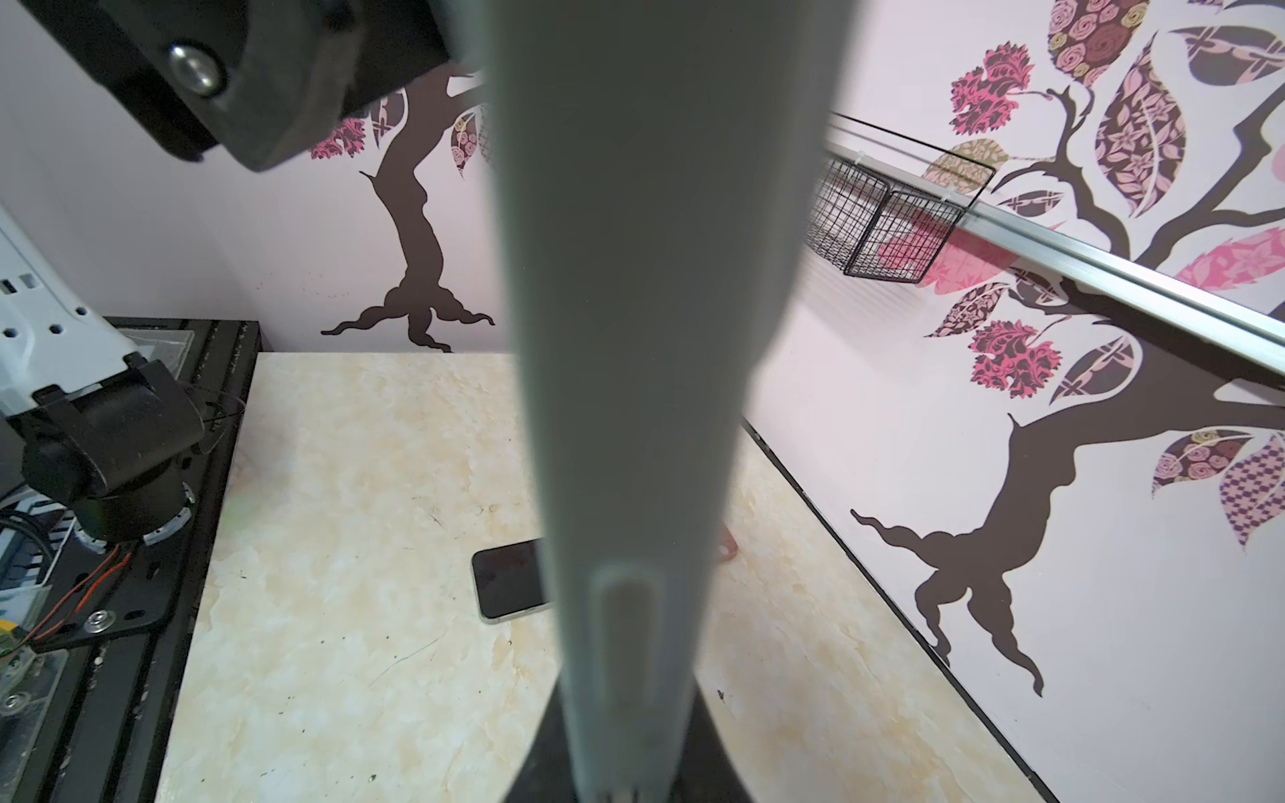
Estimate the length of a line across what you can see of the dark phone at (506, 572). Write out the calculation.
True size ≈ 6.6 cm
Edge pixels: (502, 546), (515, 615)
Size in the image = √((515 - 502)² + (615 - 546)²) = 70 px
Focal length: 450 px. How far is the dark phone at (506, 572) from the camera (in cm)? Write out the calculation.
Depth = focal length · true size / size in the image = 450 · 6.6 / 70 = 42.4 cm
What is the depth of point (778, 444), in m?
0.788
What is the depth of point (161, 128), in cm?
10.1
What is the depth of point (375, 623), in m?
0.389
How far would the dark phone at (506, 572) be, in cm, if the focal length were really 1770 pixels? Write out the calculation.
Depth = focal length · true size / size in the image = 1770 · 6.6 / 70 = 166.9 cm
